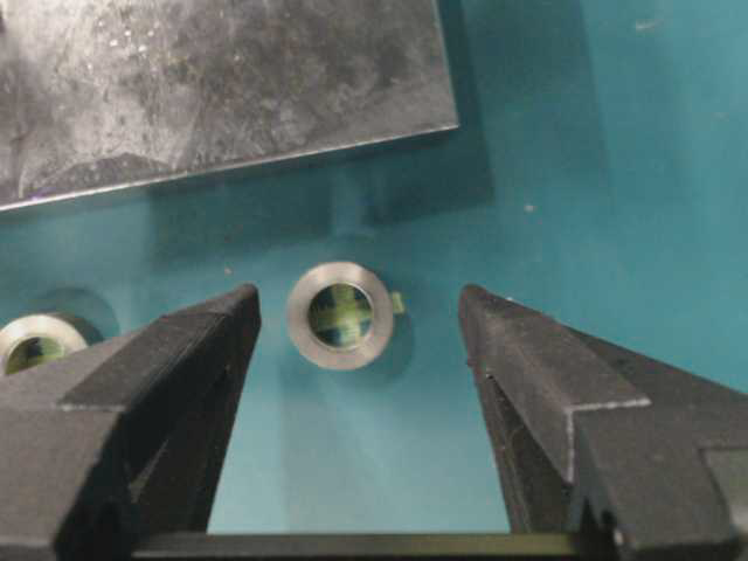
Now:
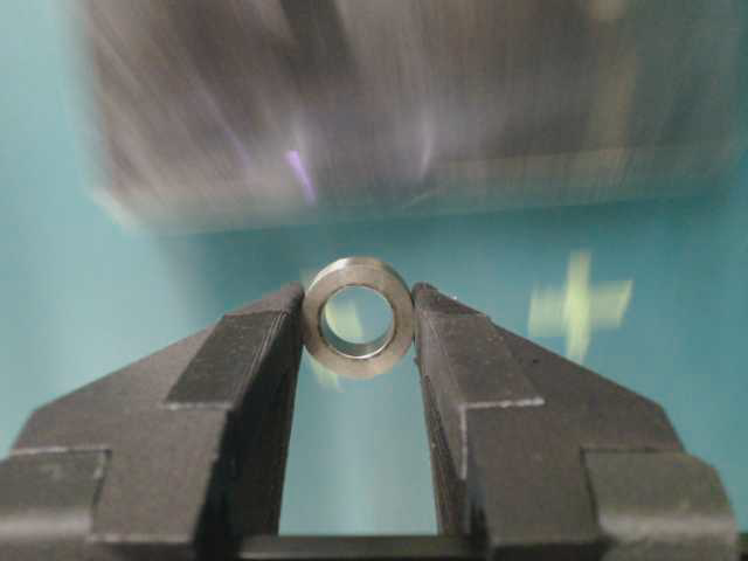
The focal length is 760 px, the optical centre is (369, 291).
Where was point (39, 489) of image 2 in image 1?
out of view
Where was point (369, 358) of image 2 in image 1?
moved
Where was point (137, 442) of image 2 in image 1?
on the gripper
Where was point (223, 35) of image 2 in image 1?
out of view
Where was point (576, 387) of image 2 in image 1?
on the gripper
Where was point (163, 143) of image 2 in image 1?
out of view
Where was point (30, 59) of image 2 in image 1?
out of view
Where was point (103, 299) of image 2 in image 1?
out of view
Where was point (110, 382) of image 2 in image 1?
on the gripper
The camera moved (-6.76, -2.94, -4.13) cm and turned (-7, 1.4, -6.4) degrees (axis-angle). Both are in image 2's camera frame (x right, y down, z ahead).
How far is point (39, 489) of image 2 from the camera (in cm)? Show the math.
Same point in image 1: out of view, so can't triangulate
Depth by eye ~ 7.2 cm
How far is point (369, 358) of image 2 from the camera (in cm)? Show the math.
Same point in image 1: it moved, so can't triangulate
Depth by eye ~ 16.6 cm
